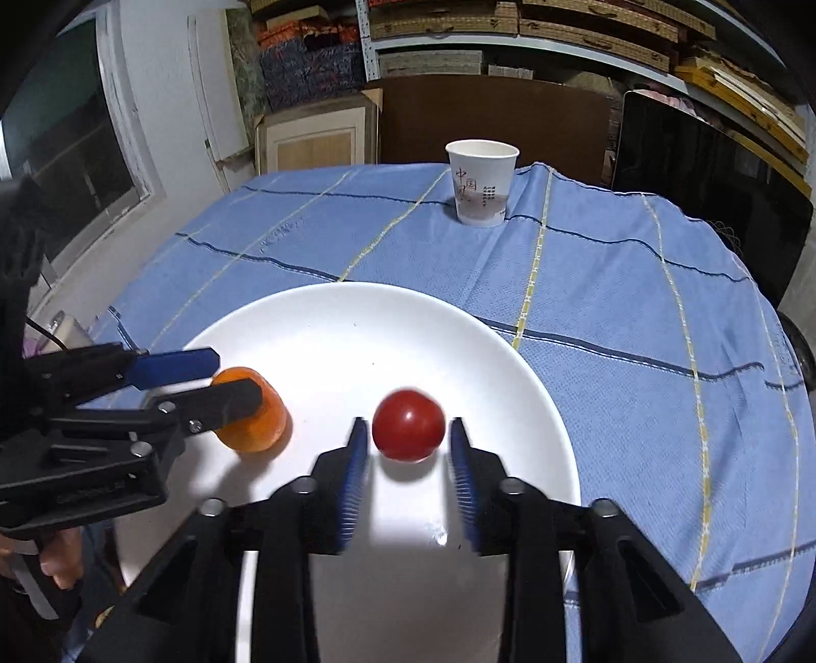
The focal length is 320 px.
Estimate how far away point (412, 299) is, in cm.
19.1
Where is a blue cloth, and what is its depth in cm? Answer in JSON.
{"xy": [637, 306], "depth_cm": 22.0}
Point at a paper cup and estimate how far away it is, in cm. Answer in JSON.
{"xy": [482, 181], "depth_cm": 26.6}
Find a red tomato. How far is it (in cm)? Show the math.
Position in the image: (408, 424)
Edges: (377, 407), (439, 447)
Span in the image = sqrt((439 - 377)^2 + (447 - 407)^2) = 74 px
True span ≈ 2.9 cm
Distance from the camera = focal length * true span / span in the image = 320 * 2.9 / 74 = 12.5 cm
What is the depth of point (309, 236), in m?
0.329
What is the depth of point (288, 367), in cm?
19.4
